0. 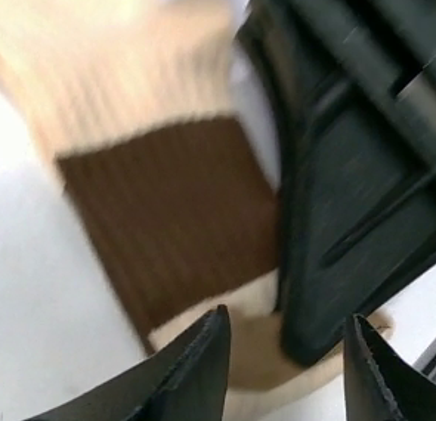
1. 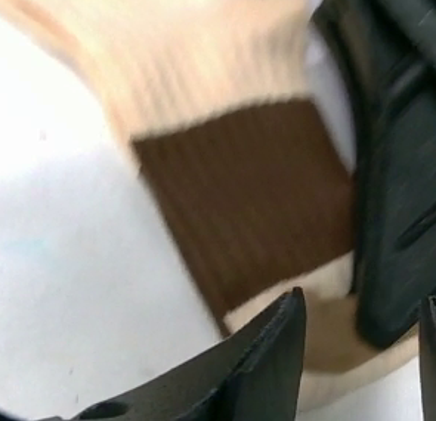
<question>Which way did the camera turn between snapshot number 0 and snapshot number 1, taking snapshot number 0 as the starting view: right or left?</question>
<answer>left</answer>
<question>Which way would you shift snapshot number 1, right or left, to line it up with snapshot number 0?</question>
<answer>left</answer>
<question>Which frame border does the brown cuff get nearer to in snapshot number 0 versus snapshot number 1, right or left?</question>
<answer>left</answer>
